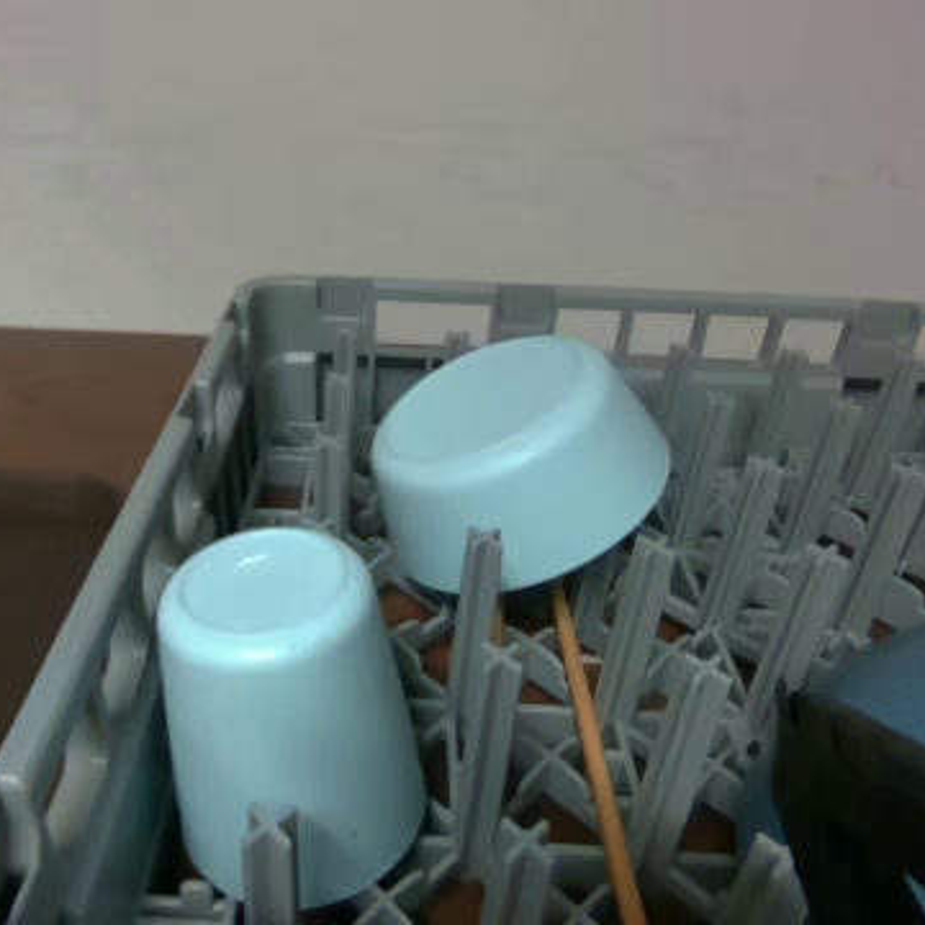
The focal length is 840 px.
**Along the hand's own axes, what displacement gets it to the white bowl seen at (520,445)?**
right by 5.6 cm; down by 4.1 cm; forward by 18.6 cm

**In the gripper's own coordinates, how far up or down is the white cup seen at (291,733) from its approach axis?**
down by 7.3 cm

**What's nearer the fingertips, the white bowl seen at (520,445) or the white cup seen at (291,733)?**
white cup

